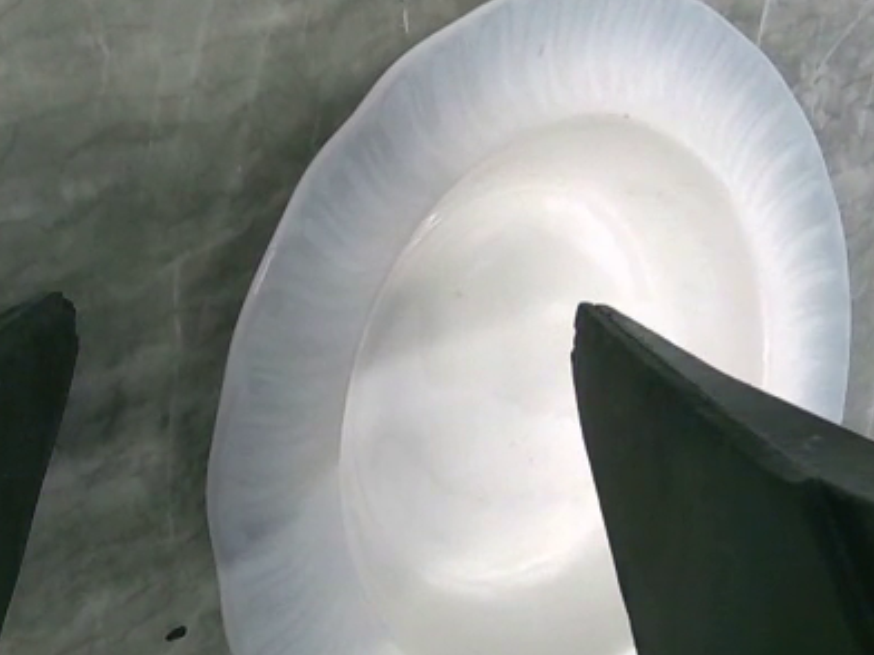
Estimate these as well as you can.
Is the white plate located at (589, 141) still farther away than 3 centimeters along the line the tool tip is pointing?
yes
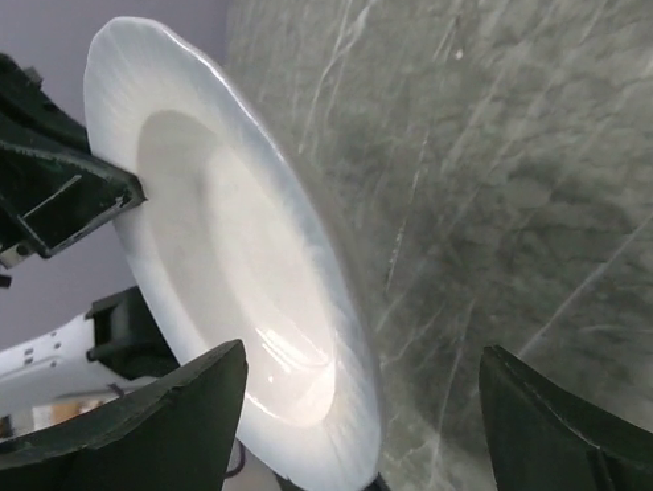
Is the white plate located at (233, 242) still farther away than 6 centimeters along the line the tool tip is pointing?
yes
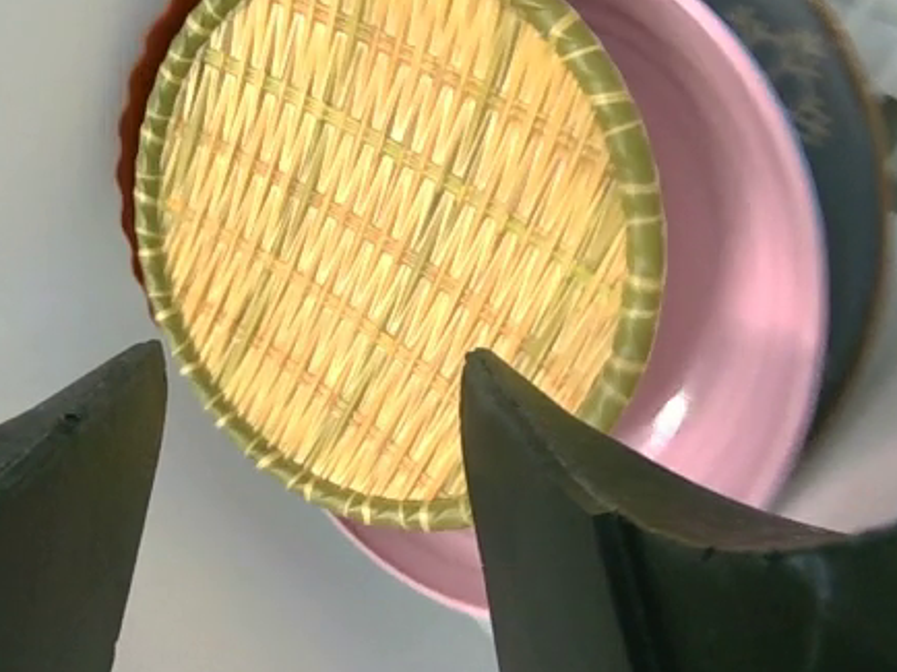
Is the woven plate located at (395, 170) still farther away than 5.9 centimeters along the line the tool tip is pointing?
yes
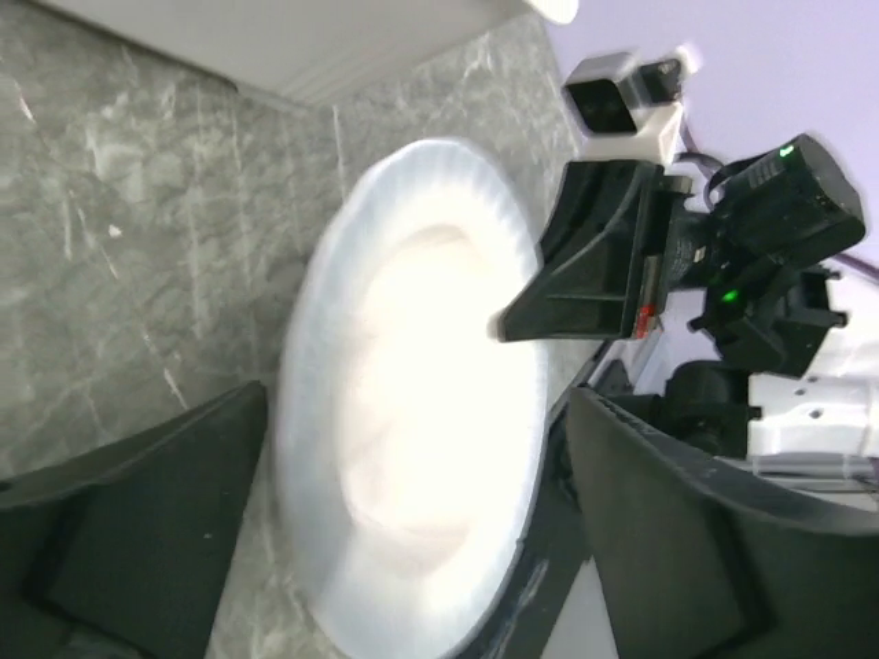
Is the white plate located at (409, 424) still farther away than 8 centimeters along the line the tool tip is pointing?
no
